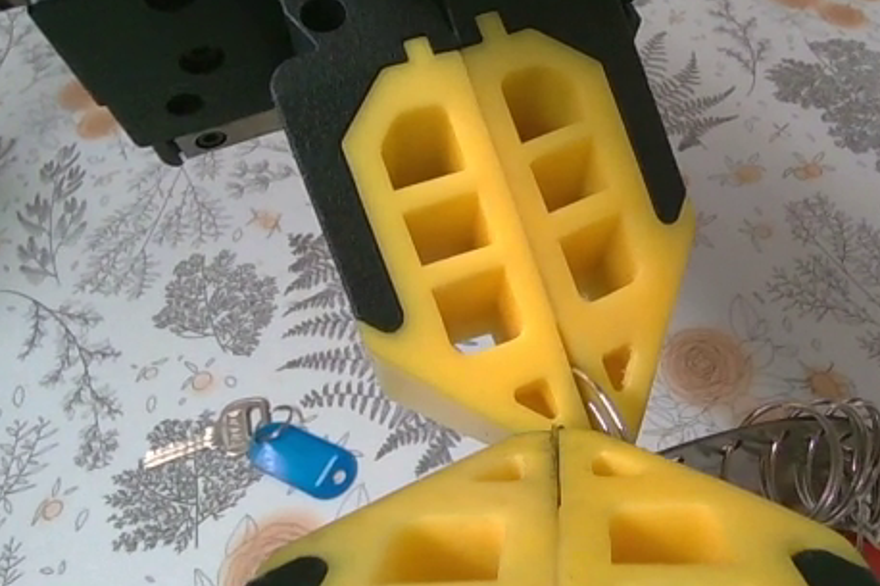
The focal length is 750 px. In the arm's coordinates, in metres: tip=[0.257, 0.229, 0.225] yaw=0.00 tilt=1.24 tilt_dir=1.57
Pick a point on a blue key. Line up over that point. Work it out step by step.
Blue key: at (287, 452)
Spot straight below the gripper: below the image
Offset right in the image ≈ -0.111 m
Offset up in the image ≈ 0.105 m
Image right, in the arm's axes = (cos(yaw), sin(yaw)) = (cos(0.00), sin(0.00)) = (1.000, 0.000)
Image up, in the arm's axes = (-sin(yaw), cos(yaw)) = (0.000, 1.000)
Move = offset right · image right + offset up · image up = -0.111 · (1.000, 0.000) + 0.105 · (0.000, 1.000) = (-0.111, 0.105) m
Target = tip + move = (0.257, 0.229) + (-0.111, 0.105) = (0.146, 0.334) m
Length of the move = √((-0.111)² + 0.105²) = 0.153 m
Lined up before the move (within 0.02 m)? 0.153 ≥ 0.02, so no
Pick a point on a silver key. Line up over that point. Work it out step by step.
Silver key: at (241, 417)
Spot straight below the gripper: below the image
Offset right in the image ≈ -0.137 m
Offset up in the image ≈ 0.123 m
Image right, in the arm's axes = (cos(yaw), sin(yaw)) = (cos(0.00), sin(0.00)) = (1.000, 0.000)
Image up, in the arm's axes = (-sin(yaw), cos(yaw)) = (0.000, 1.000)
Move = offset right · image right + offset up · image up = -0.137 · (1.000, 0.000) + 0.123 · (0.000, 1.000) = (-0.137, 0.123) m
Target = tip + move = (0.257, 0.229) + (-0.137, 0.123) = (0.120, 0.352) m
Length of the move = √((-0.137)² + 0.123²) = 0.184 m
Lined up before the move (within 0.02 m)? 0.184 ≥ 0.02, so no
